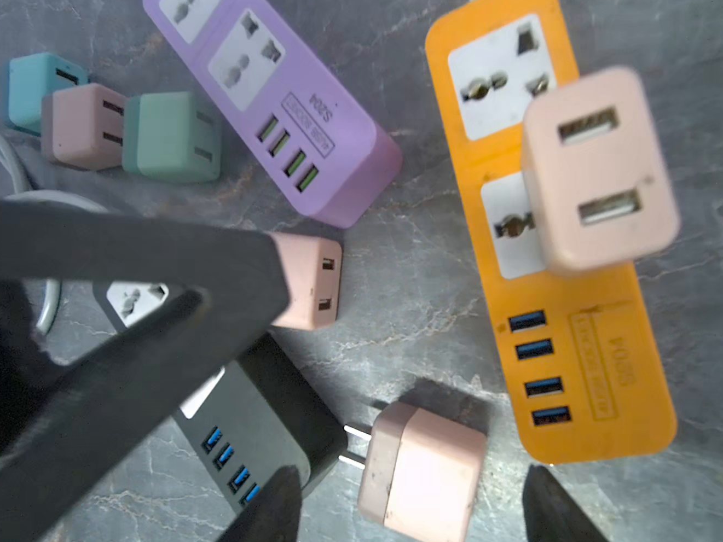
gripper pushed 5 cm where it points... still short of the plug at column 593, row 162? True or false? Answer: false
Looking at this frame, should the TCP go left to align with the black power strip at column 257, row 422? True or false? Answer: true
How far does the hand need to go straight ahead to be even with the orange power strip at column 571, row 326 (cm)? Tell me briefly. Answer: It's 4.3 cm.
gripper has to go left to reach the plug at column 593, row 162? True or false? Answer: false
The orange power strip at column 571, row 326 sits on which side of the fingers, left or right? Tell me briefly. Answer: My answer: right.
